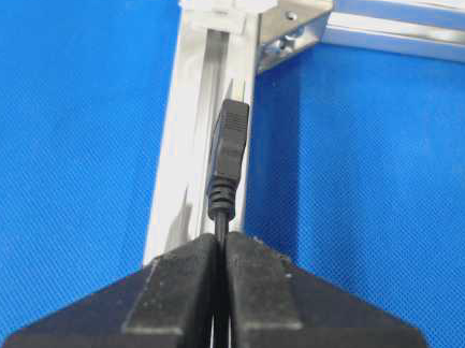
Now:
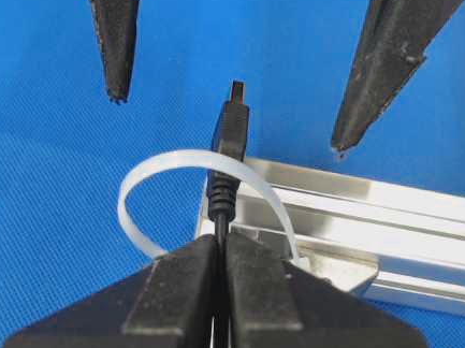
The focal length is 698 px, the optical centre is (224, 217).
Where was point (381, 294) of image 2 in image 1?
[335, 35]
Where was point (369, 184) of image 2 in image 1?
out of view
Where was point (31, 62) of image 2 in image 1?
out of view
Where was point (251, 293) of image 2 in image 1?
on the gripper
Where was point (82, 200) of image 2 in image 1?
out of view
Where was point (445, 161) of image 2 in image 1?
out of view
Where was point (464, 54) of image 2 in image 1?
out of view
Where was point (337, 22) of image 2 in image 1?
out of view
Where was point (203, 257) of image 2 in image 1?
on the gripper
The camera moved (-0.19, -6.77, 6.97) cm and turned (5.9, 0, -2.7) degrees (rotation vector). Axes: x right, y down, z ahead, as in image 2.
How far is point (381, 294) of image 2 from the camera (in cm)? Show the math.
Match in image 1: (335, 35)
Lens distortion: small
With the camera's turn undone = (335, 35) rotated by (-5.9, 0, 2.7) degrees = (339, 115)
Parallax in y = 115 − 294 = -179 px
Pixels from centre = 115 − 217 = -102 px
Depth = (focal length × move down − pixels from centre × move ahead) ÷ parallax = (698 × (-6.77) − (-102) × 6.97) ÷ (-179) = (-4725.46 − (-710.94)) ÷ (-179) = -4014.52 ÷ (-179) = 22.4 cm
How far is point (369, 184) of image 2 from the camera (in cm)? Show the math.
Match in image 1: out of view, so can't triangulate
Estimated depth ≈ 22.2 cm
